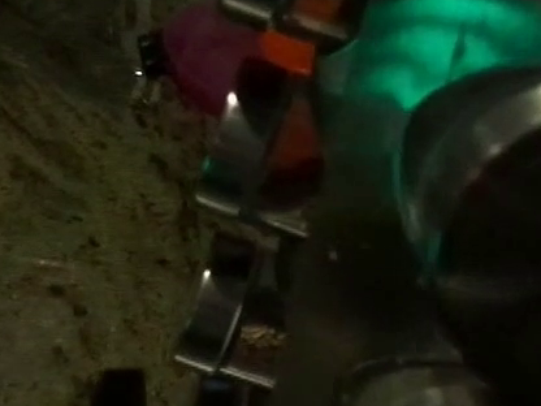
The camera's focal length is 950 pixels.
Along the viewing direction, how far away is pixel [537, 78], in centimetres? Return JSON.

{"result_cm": 13.2}

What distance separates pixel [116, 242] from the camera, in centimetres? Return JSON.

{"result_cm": 51.8}

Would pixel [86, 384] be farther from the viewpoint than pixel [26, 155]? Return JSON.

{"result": false}

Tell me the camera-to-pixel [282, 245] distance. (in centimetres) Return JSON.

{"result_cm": 26.6}

